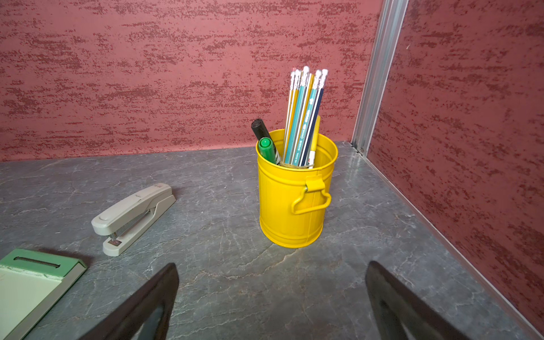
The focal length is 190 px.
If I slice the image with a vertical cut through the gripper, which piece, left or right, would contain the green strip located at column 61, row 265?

Left.

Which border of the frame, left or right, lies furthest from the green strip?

Right.

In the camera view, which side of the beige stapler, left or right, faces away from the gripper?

Left.

